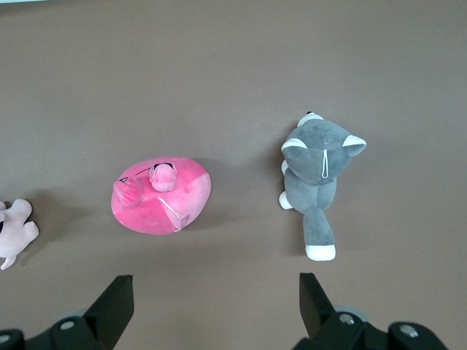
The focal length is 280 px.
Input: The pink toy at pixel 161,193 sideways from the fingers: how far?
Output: left by 109 millimeters
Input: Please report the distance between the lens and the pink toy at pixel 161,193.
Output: 470 millimeters
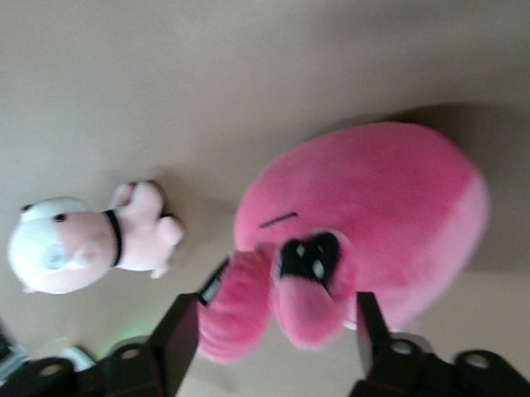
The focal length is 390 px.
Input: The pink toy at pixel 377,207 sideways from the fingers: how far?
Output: right by 50 millimeters
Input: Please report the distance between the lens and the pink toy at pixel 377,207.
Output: 205 millimeters
